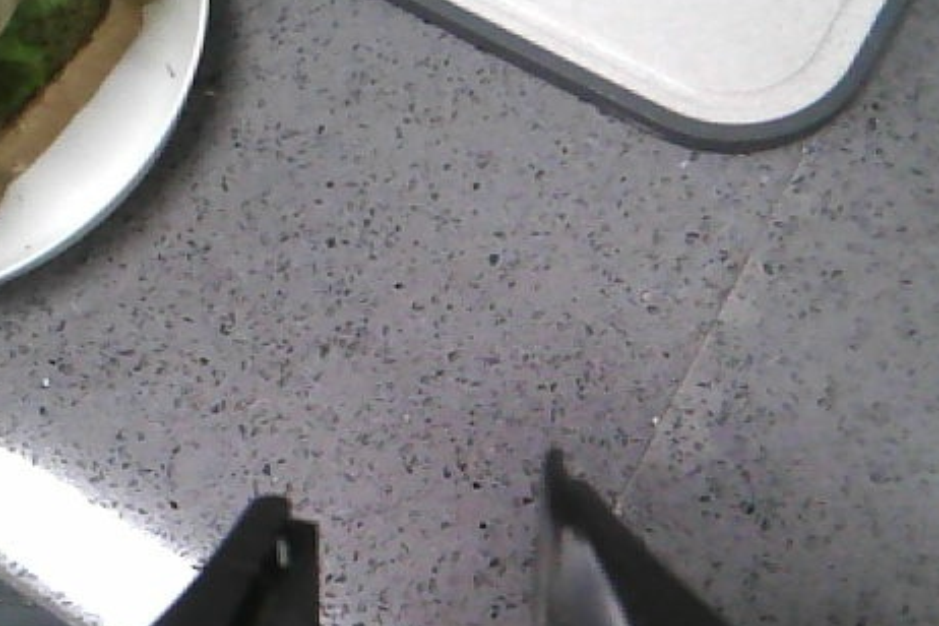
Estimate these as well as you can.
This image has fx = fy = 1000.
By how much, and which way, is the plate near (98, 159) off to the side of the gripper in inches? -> 3.6 inches left
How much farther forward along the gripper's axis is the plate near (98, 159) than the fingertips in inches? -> 7.4 inches
